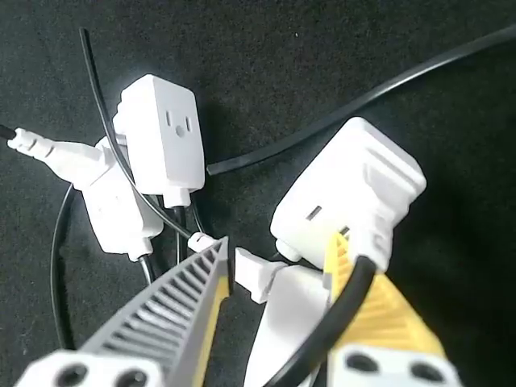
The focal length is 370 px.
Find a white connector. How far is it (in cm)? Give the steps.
Position in the image: (156, 118)
Endpoints: (148, 74), (169, 207)
Size in the image = sqrt((169 - 148)^2 + (207 - 74)^2) = 135 px
Physical size: about 5.6 cm
Depth = focal length * physical size / size in the image = 370 * 5.6 / 135 = 15.3 cm
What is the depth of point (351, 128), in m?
0.128
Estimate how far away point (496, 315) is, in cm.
12.0
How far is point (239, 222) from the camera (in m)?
0.167
